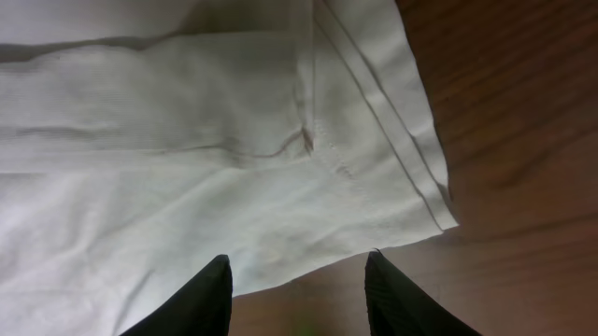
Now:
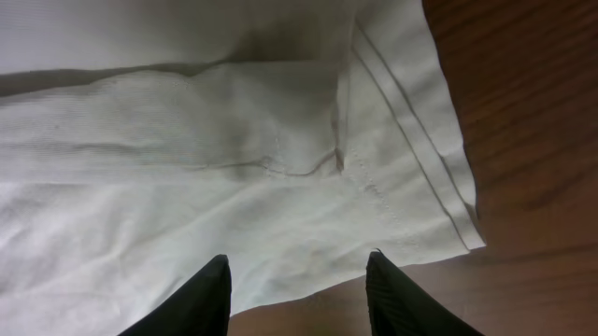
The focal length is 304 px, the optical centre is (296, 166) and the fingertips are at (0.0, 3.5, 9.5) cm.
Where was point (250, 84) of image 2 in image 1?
[205, 59]
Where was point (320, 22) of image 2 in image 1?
out of view
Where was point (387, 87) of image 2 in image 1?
[353, 63]
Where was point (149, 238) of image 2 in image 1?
[116, 229]
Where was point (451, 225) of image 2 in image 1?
[424, 206]
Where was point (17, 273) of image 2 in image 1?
out of view
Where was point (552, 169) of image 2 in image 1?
[521, 147]
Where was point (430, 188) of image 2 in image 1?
[402, 168]
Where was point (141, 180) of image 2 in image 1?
[101, 167]
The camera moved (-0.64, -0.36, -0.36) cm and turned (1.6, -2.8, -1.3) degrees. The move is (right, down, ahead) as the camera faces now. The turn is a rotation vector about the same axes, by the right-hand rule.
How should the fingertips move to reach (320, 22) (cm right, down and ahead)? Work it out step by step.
Match in image 1: out of view, so can't triangulate
Depth ≈ 9.2 cm
Right of the camera = (x - centre x) × depth / focal length = (320 - 296) × 9.2 / 304 = 0.7 cm
Down from the camera = (y - centre y) × depth / focal length = (22 - 166) × 9.2 / 304 = -4.4 cm
From the fingertips = (right, down, depth) - fingertips = (0.7, -4.4, 9.2) - (0.0, 3.5, 9.5) = (0.7, -7.9, -0.3) cm
If I closed now, would that point be between the fingertips? no
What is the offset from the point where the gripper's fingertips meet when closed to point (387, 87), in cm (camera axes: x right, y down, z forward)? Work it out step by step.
Match in image 1: (353, 63)
Lens distortion: small
With the camera's turn undone = (353, 63) rotated by (-1.6, 2.8, 1.3) degrees = (370, 73)
Shift in x = 370 - 387 = -17 px
Pixels from centre = 370 - 296 = 74 px
Depth = (focal length × move right - pixels from centre × move ahead) / shift = (304 × (-0.64) - 74 × (-0.36)) / (-17) = (-194.56 - (-26.64)) / (-17) = -167.92 / (-17) = 9.9 cm
Right of the camera = (x - centre x) × depth / focal length = (387 - 296) × 9.9 / 304 = 3.0 cm
Down from the camera = (y - centre y) × depth / focal length = (87 - 166) × 9.9 / 304 = -2.6 cm
From the fingertips = (right, down, depth) - fingertips = (3.0, -2.6, 9.9) - (0.0, 3.5, 9.5) = (3.0, -6.1, 0.4) cm
If I closed now, would that point be between the fingertips? no
